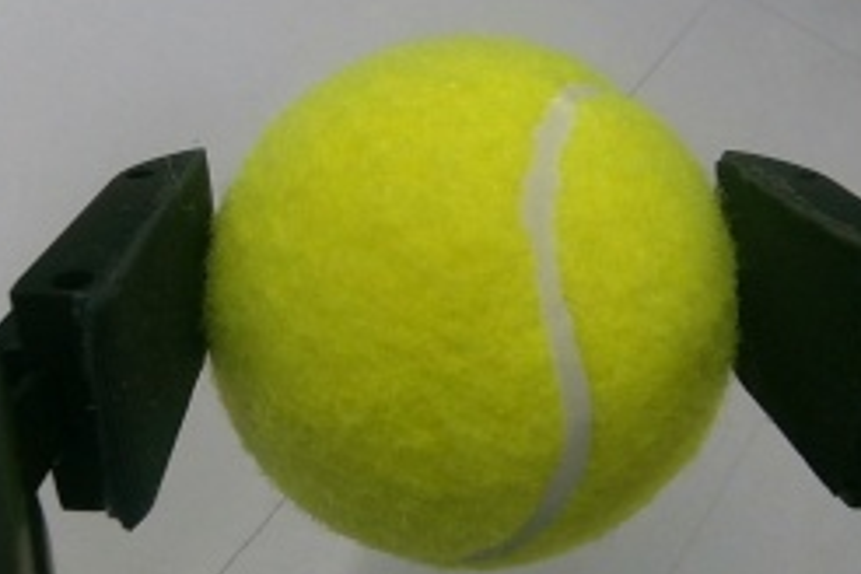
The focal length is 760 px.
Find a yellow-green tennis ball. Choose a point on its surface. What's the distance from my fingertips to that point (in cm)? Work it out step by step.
Where the fingertips would meet: at (446, 236), depth ≈ 10.8 cm
Yellow-green tennis ball: at (470, 313), depth ≈ 8.2 cm
Forward = object depth - fingertip depth = 8.2 - 10.8 = -2.6 cm
Right of the fingertips ≈ 0.1 cm
Down from the fingertips ≈ 0.9 cm
Total distance = sqrt(forward^2 + right^2 + down^2) = sqrt((-2.6)^2 + 0.1^2 + 0.9^2) = 2.8 cm
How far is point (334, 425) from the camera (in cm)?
8.7
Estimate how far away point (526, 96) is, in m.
0.090
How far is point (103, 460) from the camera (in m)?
0.079
